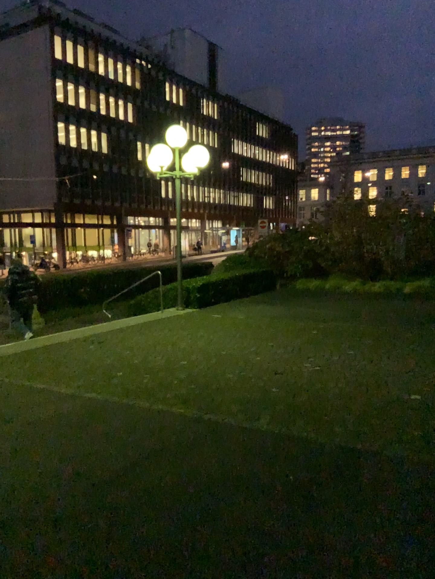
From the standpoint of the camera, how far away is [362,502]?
291cm

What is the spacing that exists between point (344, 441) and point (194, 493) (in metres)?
1.35

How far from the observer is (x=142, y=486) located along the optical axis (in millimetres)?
3186

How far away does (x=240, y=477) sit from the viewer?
10.7 feet

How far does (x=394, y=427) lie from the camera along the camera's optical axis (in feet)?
13.2

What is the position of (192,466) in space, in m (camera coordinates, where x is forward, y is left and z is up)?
(3.45, 0.17, -1.31)

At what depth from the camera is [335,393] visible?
4.86 m

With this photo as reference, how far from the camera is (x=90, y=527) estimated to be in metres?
2.75

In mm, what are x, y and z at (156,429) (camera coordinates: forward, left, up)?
(4121, 514, -1252)

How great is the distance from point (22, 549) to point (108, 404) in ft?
7.28

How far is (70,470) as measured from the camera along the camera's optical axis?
11.3ft

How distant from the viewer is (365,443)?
374cm

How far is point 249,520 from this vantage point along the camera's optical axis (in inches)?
109

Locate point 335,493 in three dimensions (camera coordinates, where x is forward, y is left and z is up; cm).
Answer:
(303, -74, -132)
